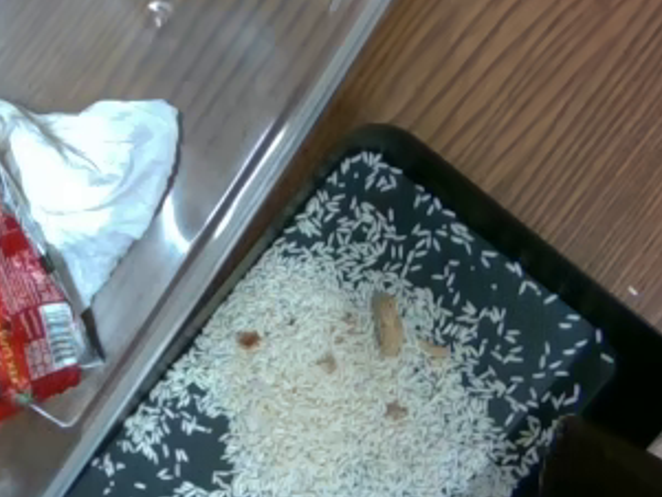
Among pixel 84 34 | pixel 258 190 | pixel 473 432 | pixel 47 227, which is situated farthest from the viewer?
pixel 473 432

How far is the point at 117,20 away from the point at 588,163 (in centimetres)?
24.5

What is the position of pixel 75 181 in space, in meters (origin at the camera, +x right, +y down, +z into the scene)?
(-0.120, -0.031, 0.321)

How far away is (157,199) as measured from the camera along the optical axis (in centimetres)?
33.8

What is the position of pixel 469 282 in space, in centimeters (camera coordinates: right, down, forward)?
(6.5, 1.6, 36.9)

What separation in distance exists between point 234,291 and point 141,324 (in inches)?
1.99

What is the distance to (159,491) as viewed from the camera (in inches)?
14.33

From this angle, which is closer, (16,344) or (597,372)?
(16,344)

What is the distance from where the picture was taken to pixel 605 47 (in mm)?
369

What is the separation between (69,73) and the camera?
347 millimetres

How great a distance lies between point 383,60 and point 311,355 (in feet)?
0.495

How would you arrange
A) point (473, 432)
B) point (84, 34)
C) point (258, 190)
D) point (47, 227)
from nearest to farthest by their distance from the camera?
point (258, 190), point (47, 227), point (84, 34), point (473, 432)

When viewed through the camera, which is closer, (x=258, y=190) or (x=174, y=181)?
(x=258, y=190)

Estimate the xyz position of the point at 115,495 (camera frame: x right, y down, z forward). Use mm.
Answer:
(-111, 127, 362)

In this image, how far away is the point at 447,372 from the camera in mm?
370

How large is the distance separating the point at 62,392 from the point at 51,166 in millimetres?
120

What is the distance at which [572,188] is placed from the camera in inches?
14.69

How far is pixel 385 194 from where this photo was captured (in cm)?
36.2

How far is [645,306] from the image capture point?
38.0 centimetres

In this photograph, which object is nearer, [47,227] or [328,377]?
[47,227]

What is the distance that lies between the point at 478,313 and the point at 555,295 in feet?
0.123

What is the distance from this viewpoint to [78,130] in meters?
0.335

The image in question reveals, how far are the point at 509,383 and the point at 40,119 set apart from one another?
0.266m
